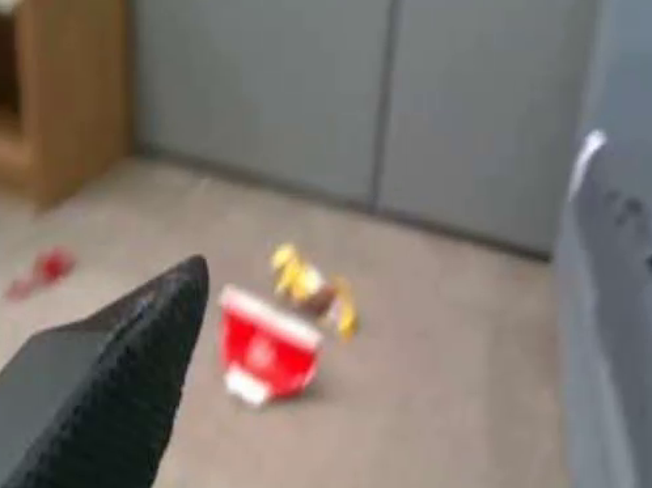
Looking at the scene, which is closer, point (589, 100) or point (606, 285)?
point (606, 285)

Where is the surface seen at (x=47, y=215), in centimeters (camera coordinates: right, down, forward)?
(-50.5, -3.9, 128.0)

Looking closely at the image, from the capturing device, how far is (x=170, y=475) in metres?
0.774

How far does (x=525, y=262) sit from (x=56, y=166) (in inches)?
37.47

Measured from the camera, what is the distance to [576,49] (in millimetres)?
1213

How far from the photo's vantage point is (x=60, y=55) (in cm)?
128.8

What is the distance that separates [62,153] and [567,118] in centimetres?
100.0

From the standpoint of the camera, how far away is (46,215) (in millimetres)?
1279

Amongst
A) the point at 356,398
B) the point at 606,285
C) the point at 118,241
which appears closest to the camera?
the point at 606,285

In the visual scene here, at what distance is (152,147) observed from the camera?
1559 mm

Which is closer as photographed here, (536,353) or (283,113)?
(536,353)

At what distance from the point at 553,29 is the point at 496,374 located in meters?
0.552

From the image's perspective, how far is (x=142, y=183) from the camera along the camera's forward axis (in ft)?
4.710

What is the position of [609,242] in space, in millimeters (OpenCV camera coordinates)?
(326, -2, 694)

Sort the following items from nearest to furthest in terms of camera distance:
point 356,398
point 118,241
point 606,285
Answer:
1. point 606,285
2. point 356,398
3. point 118,241

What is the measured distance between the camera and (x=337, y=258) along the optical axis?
1.271 m

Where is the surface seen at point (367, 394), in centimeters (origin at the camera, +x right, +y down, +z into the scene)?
(6.3, 16.5, 93.3)

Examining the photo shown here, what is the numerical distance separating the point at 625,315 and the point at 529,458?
1.052 ft

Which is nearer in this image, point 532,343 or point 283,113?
point 532,343

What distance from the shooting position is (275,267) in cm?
118.7

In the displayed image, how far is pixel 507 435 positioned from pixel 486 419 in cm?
4.0

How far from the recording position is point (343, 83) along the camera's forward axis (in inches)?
54.47

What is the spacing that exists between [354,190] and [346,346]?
18.70 inches
